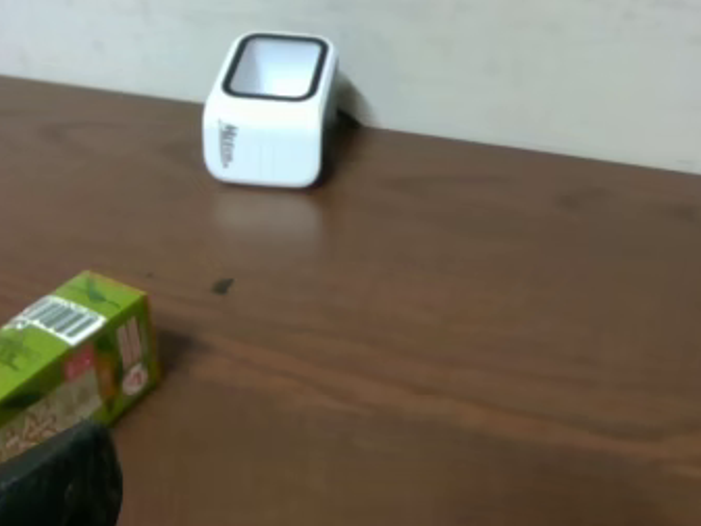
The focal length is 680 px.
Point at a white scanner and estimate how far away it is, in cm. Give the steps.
Location: (269, 113)
Edges: (206, 104), (332, 114)
Apparent size = √((332 − 206)² + (114 − 104)²) = 126 px
Real size ≈ 9.1 cm
Distance from the camera = focal length × real size ÷ apparent size = 680 × 9.1 ÷ 126 = 49.1 cm
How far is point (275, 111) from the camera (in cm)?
48.5
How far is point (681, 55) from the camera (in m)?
0.545
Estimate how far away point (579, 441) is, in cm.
31.6
